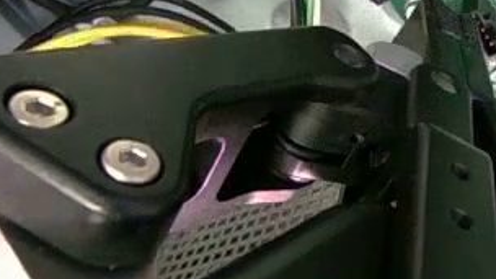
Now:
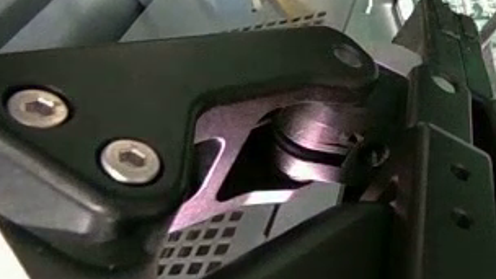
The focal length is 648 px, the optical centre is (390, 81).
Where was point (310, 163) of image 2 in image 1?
moved
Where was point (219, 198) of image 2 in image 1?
on the gripper
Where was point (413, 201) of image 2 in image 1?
on the gripper
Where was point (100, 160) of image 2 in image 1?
on the gripper
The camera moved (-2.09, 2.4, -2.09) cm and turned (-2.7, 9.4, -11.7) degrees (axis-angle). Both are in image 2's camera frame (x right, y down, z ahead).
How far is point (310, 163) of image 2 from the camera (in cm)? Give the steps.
Match in image 1: it moved, so can't triangulate
Depth by eye ≈ 11.3 cm
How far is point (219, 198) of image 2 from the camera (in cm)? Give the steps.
Match in image 1: it moves with the camera, so can't triangulate
Depth by eye ≈ 10.2 cm
